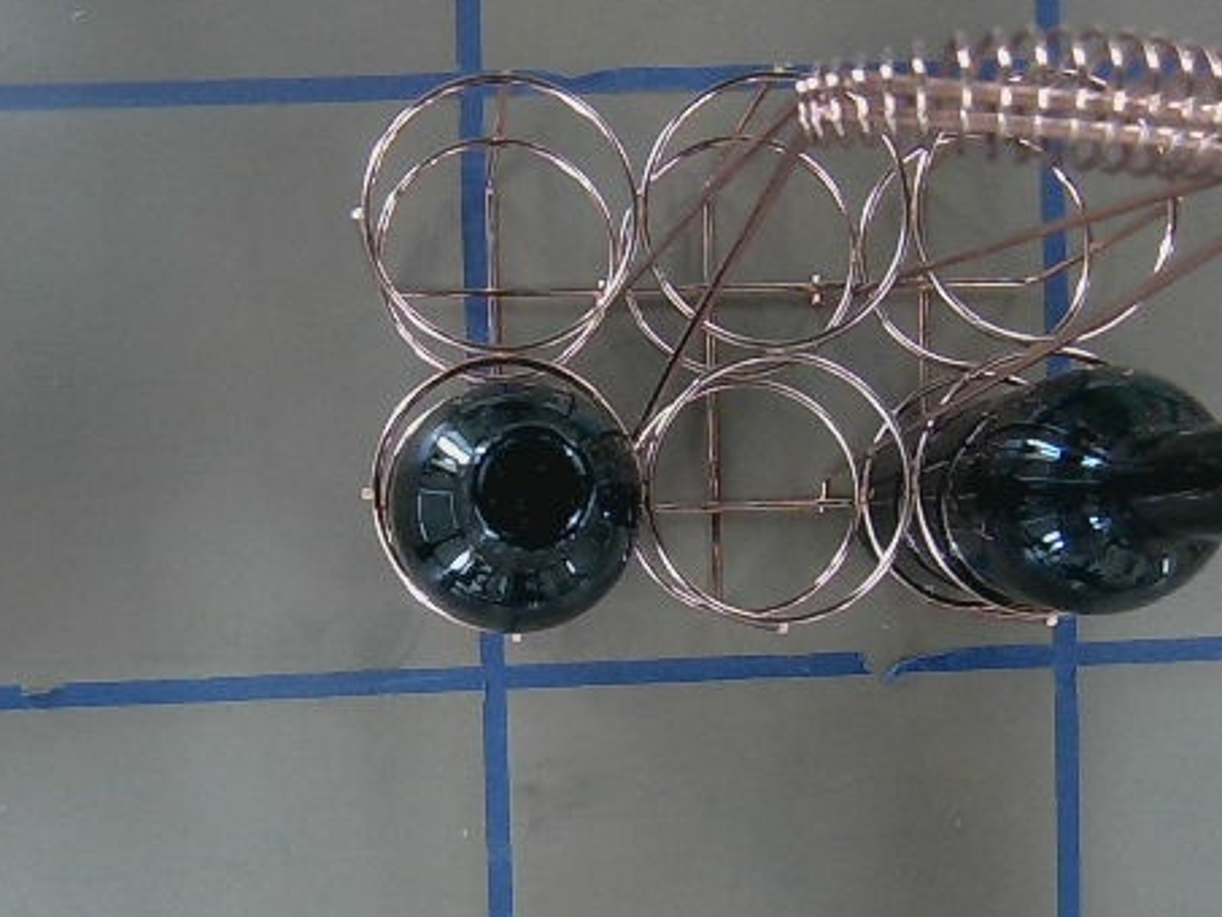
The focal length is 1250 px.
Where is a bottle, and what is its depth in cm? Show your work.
Location: (1077, 492)
Edges: (1138, 605), (1149, 376)
Size in the image = sqrt((1149 - 1138)**2 + (605 - 376)**2) = 229 px
Actual size ~ 6.4 cm
Distance from the camera = focal length * actual size / size in the image = 1250 * 6.4 / 229 = 34.9 cm
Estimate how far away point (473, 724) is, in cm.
51.2
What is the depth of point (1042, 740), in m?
0.521
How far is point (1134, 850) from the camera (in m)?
0.525
